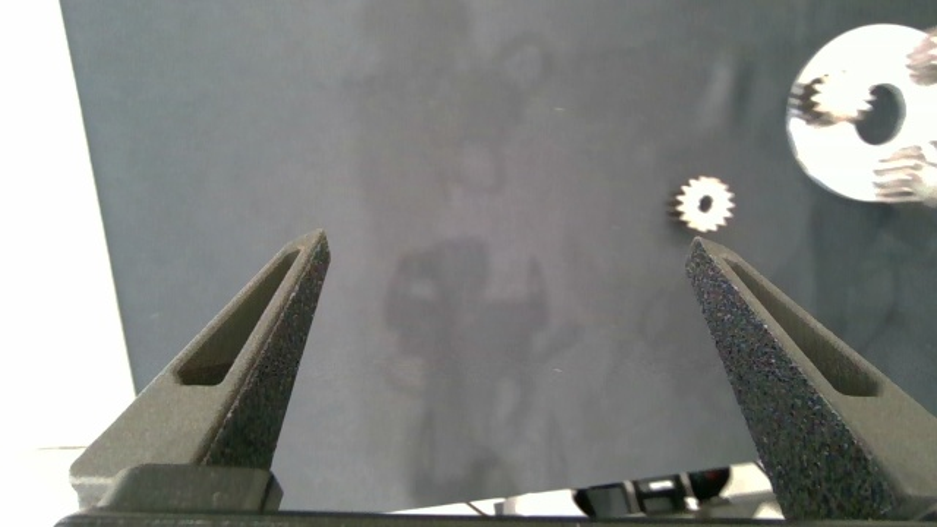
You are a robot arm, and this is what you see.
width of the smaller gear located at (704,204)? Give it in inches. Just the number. 1.7
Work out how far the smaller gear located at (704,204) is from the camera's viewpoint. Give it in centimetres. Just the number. 37.8
